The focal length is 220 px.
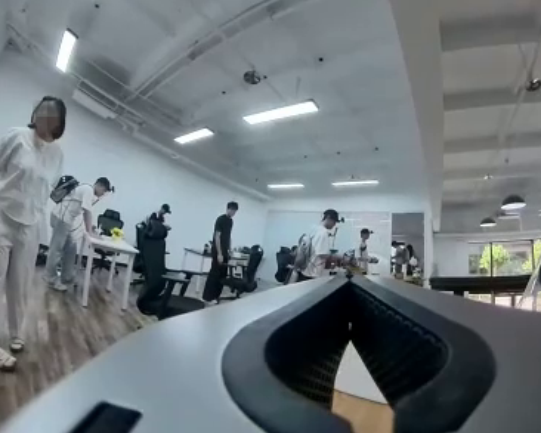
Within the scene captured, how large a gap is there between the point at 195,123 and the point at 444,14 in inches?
221.09

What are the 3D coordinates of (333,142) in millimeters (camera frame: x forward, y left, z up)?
(5021, -1449, 1770)

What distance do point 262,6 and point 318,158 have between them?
4.633 m

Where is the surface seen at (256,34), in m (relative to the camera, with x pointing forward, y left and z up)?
(2.476, 0.360, 2.365)

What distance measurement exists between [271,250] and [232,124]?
13.352ft

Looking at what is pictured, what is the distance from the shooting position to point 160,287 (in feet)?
6.777

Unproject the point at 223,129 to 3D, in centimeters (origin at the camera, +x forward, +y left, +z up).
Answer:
(558.0, 125.7, 213.6)

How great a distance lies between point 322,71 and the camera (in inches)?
113.23

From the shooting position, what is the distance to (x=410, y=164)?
5.186m

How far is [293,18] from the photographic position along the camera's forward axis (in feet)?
6.844

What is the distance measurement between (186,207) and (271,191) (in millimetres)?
2738

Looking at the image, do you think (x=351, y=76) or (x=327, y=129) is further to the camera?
(x=327, y=129)

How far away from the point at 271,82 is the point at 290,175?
414.7cm

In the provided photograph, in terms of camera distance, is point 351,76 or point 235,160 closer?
point 351,76

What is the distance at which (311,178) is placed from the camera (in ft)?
23.500

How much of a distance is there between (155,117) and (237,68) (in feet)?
8.541

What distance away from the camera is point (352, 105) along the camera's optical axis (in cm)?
349.5

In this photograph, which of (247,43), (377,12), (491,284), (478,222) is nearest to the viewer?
(491,284)

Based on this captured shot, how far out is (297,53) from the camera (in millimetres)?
2662

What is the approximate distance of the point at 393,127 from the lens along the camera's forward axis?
12.418 ft

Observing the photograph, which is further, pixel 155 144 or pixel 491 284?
pixel 155 144

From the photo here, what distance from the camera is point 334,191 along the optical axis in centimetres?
663.9

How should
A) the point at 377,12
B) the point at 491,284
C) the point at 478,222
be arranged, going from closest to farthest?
the point at 491,284
the point at 377,12
the point at 478,222
